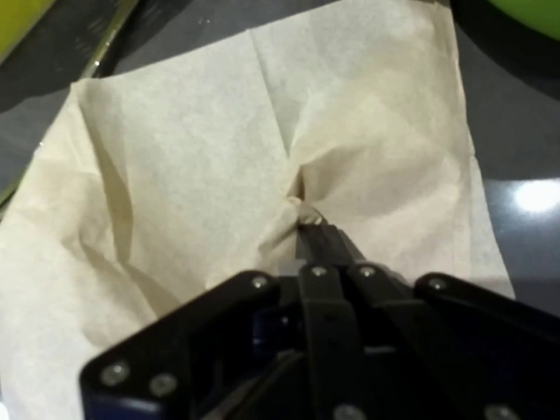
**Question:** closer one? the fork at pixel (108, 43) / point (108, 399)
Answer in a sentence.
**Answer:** Between the fork at pixel (108, 43) and point (108, 399), the one that comes first in depth is point (108, 399).

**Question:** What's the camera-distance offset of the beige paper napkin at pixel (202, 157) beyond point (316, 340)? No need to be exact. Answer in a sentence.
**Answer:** The range offset of the beige paper napkin at pixel (202, 157) beyond point (316, 340) is 10 centimetres.

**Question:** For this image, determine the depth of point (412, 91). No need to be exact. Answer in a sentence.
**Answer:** The z-distance from the camera to point (412, 91) is 19 centimetres.

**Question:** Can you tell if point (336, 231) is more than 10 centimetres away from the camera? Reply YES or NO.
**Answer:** YES

